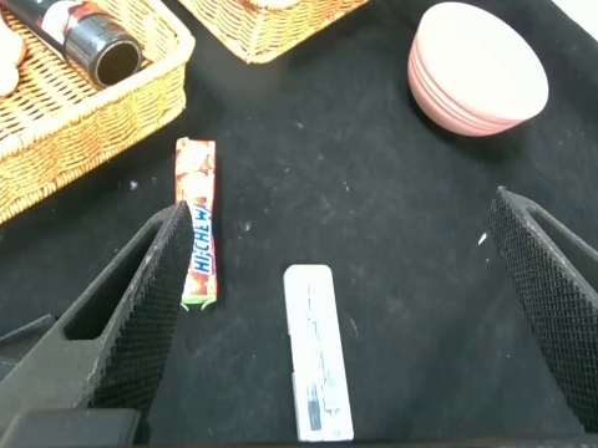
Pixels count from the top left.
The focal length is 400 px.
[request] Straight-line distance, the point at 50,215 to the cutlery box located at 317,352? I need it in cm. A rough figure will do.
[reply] 21 centimeters or so.
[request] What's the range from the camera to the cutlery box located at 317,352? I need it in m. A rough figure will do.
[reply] The depth is 0.28 meters.
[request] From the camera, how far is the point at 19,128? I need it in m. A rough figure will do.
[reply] About 0.29 meters from the camera.
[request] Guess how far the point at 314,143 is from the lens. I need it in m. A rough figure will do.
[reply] Close to 0.37 meters.
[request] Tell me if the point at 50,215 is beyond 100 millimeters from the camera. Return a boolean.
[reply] true
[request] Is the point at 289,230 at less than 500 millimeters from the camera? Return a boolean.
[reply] true
